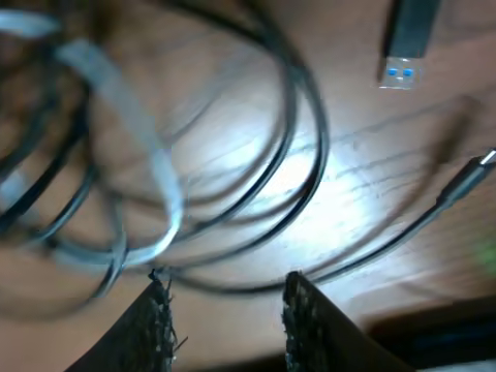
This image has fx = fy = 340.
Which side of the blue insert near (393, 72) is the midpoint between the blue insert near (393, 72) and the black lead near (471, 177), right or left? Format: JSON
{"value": "right"}
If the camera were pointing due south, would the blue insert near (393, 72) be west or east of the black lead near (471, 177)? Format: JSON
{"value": "east"}
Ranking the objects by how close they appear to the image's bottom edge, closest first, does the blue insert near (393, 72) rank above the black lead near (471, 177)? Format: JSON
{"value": "no"}
